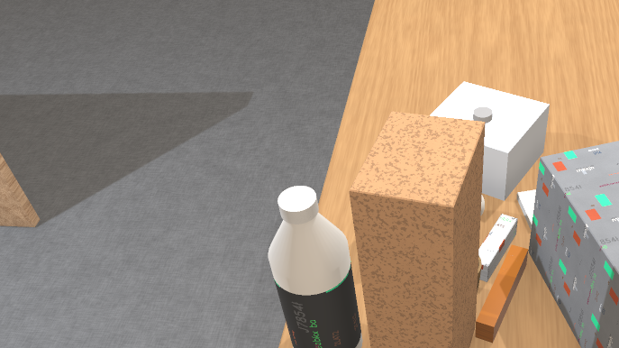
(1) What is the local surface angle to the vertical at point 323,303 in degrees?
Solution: 0°
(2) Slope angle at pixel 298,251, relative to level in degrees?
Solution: 61°
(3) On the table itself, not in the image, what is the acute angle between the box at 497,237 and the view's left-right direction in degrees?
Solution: 56°
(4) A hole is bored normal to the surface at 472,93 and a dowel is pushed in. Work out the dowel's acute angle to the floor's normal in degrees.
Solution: 0°
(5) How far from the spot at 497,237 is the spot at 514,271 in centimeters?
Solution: 5 cm
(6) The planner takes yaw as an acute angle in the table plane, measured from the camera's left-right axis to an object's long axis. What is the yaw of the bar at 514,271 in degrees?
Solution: 60°
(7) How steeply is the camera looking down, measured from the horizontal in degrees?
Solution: 39°
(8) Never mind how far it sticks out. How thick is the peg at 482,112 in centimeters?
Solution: 2 cm
